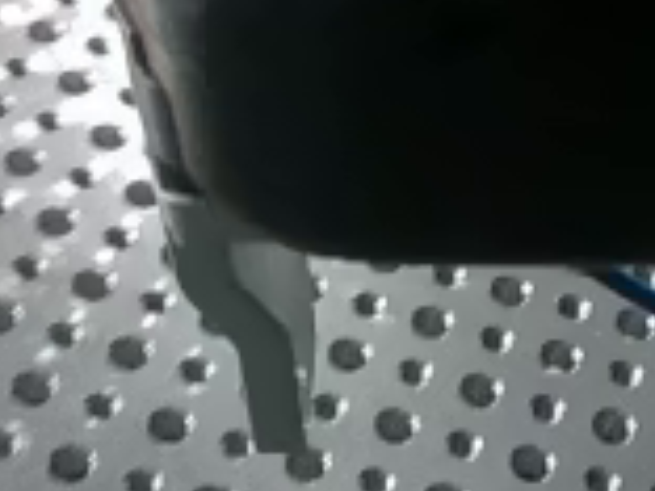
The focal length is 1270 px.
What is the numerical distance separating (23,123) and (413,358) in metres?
0.110

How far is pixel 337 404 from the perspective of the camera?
258 mm

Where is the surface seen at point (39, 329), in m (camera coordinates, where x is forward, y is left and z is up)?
(0.268, 0.059, -0.018)

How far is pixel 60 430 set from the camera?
0.251m

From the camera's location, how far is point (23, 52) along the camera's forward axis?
0.323 metres

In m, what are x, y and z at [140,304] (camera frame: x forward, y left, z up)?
(0.273, 0.039, -0.013)

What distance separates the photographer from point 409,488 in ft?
0.799

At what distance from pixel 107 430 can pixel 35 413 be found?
0.047 ft

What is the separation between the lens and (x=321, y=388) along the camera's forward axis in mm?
259

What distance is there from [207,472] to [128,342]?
0.036 metres

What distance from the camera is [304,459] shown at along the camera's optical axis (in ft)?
0.823

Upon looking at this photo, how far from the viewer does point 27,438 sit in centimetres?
25.0

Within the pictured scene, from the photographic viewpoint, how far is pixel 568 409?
0.256 metres

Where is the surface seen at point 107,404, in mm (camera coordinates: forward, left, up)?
(258, 44, -32)

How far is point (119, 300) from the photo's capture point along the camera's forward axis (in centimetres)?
27.3
